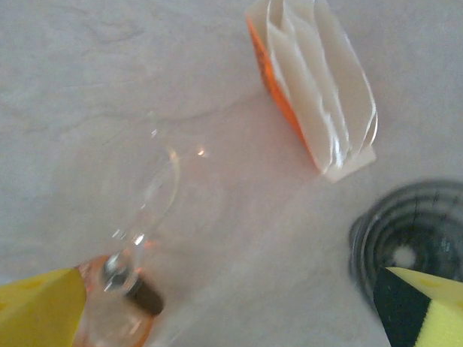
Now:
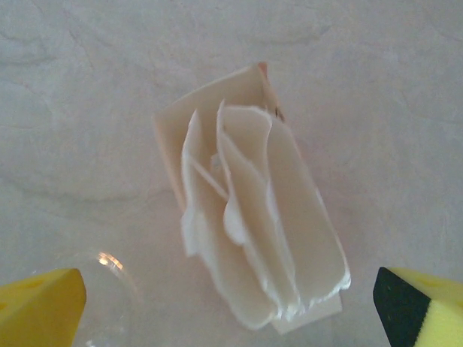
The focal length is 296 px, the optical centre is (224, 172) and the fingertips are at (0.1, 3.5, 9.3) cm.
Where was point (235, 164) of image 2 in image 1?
[297, 24]
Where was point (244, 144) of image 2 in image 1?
[301, 12]
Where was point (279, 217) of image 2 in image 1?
[327, 65]
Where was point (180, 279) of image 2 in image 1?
[254, 159]
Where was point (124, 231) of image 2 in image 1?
[210, 136]
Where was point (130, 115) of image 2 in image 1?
[203, 59]
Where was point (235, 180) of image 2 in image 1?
[297, 33]
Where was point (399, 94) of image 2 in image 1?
[401, 10]
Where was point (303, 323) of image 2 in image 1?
[349, 171]
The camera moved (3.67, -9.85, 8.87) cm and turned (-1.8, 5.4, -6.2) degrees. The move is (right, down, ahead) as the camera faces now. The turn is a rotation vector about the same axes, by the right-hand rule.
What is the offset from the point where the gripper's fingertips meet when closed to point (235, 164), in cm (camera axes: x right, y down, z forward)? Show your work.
Same point in image 1: (297, 24)
Lens distortion: small
Without the rotation = (297, 24) rotated by (1.8, -5.4, 6.2) degrees = (285, 23)
Disparity in y = 23 - 164 = -141 px
Pixels from centre = 23 - 172 = -149 px
Depth = (focal length × move down - pixels from centre × move ahead) / disparity = (296 × (-9.85) - (-149) × 8.87) / (-141) = (-2915.6 - (-1321.63)) / (-141) = -1593.97 / (-141) = 11.3 cm
Right of the camera = (x - centre x) × depth / focal length = (235 - 224) × 11.3 / 296 = 0.4 cm
Down from the camera = (y - centre y) × depth / focal length = (164 - 172) × 11.3 / 296 = -0.3 cm
Offset = (right, down, depth) - fingertips = (0.4, -0.3, 11.3) - (0.1, 3.5, 9.3) = (0.3, -3.8, 2.0) cm
Between the fingers? no
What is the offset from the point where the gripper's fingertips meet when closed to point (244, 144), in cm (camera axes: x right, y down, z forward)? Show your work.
Same point in image 1: (301, 12)
Lens distortion: small
Without the rotation = (301, 12) rotated by (1.8, -5.4, 6.2) degrees = (290, 11)
Disparity in y = 11 - 144 = -133 px
Pixels from centre = 11 - 172 = -161 px
Depth = (focal length × move down - pixels from centre × move ahead) / disparity = (296 × (-9.85) - (-161) × 8.87) / (-133) = (-2915.6 - (-1428.07)) / (-133) = -1487.53 / (-133) = 11.2 cm
Right of the camera = (x - centre x) × depth / focal length = (244 - 224) × 11.2 / 296 = 0.8 cm
Down from the camera = (y - centre y) × depth / focal length = (144 - 172) × 11.2 / 296 = -1.1 cm
Offset = (right, down, depth) - fingertips = (0.8, -1.1, 11.2) - (0.1, 3.5, 9.3) = (0.7, -4.6, 1.9) cm
Between the fingers? no
